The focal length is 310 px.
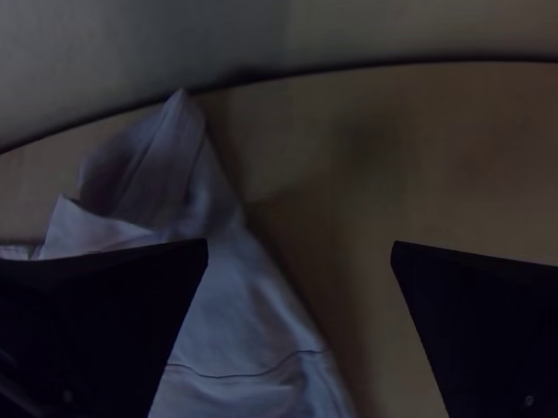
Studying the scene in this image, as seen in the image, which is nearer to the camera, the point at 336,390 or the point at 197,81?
the point at 336,390

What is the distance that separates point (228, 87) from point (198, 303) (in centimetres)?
13.9

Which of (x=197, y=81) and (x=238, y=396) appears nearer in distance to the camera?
(x=238, y=396)

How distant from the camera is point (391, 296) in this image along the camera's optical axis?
0.14m

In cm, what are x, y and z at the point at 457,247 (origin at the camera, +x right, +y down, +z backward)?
(8.8, 2.2, -13.6)

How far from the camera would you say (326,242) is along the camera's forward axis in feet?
0.49

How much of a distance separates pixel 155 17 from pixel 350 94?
0.12 metres

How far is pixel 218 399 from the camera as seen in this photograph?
147 millimetres

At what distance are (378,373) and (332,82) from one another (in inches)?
6.29

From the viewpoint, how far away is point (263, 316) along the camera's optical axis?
13.3 centimetres

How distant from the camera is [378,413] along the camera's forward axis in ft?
0.43

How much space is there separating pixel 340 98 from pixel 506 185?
0.11 metres

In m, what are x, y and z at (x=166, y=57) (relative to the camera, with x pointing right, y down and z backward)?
(-0.071, -0.090, -0.163)

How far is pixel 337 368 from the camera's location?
0.14 m

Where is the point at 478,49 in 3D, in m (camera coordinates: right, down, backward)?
(0.130, -0.100, -0.149)

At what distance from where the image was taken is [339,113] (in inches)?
6.24

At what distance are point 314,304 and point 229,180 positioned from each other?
0.08m

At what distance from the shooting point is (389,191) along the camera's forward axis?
14.7 cm

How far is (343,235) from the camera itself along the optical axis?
14.9 cm

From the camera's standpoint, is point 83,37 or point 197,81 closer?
point 83,37

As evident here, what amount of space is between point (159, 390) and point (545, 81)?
31.6cm
